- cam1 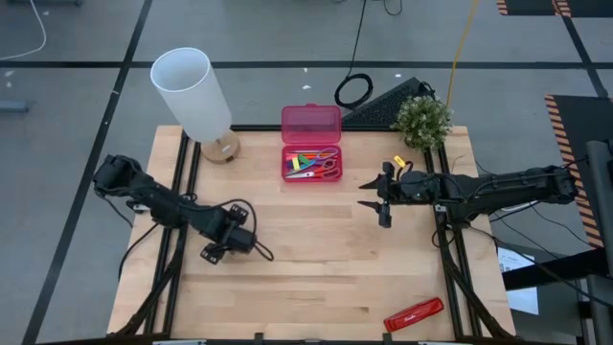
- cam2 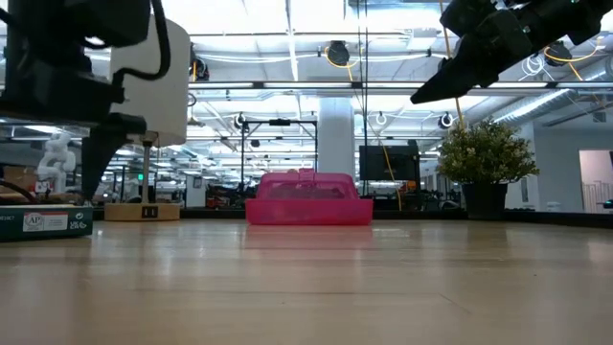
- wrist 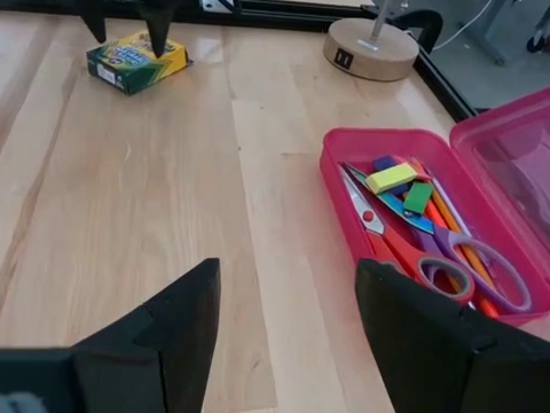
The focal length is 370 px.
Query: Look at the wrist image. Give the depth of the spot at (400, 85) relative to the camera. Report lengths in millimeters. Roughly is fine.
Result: 556 millimetres
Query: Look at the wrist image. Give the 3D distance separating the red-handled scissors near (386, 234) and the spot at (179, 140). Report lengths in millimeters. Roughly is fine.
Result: 231 millimetres
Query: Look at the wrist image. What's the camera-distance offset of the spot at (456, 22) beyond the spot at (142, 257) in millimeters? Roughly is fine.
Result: 2833 millimetres
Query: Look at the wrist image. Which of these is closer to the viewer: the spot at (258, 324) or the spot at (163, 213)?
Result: the spot at (258, 324)
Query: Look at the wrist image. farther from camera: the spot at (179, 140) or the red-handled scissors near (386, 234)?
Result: the spot at (179, 140)
